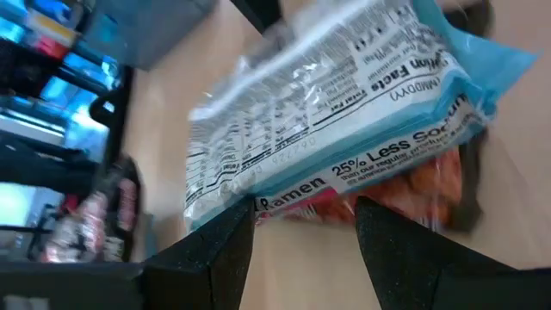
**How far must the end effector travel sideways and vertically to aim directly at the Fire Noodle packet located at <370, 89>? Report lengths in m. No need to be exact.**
0.02m right and 0.05m up should do it.

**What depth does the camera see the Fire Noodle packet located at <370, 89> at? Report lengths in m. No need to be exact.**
Somewhere near 0.09m.

